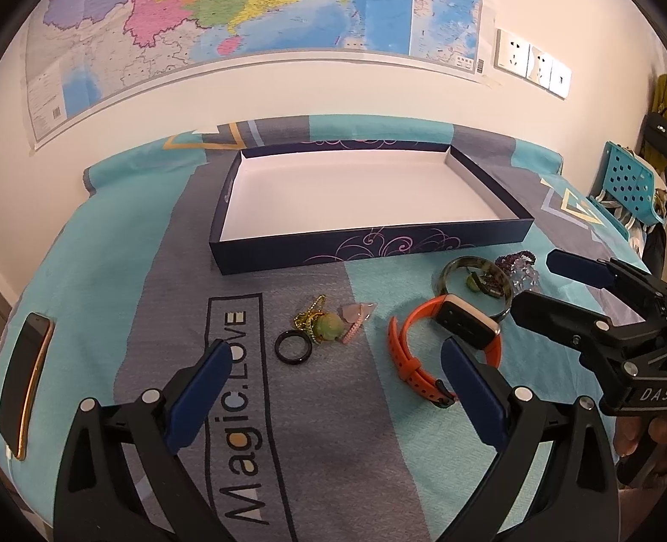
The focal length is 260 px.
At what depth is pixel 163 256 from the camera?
0.654ft

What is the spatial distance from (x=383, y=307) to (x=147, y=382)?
0.17m

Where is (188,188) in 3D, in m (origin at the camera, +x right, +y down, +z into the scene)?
(-0.180, -0.101, 0.278)

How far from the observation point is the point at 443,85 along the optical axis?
0.34 m

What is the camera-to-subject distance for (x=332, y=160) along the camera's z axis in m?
0.31

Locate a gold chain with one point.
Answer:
(315, 328)

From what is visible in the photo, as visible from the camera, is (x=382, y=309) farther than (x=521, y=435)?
Yes

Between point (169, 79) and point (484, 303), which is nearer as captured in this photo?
point (484, 303)

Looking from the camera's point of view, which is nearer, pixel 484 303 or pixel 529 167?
pixel 484 303

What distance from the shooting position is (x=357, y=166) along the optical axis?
0.31m

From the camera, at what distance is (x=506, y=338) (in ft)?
0.50

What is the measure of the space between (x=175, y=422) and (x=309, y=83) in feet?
1.38

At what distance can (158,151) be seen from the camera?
321 mm

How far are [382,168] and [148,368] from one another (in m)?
0.32

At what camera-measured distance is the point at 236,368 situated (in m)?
0.14

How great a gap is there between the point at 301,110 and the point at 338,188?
188 mm

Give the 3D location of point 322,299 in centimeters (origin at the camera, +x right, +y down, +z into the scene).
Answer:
(-0.7, 1.9, 17.4)

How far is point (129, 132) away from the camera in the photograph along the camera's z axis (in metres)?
0.30
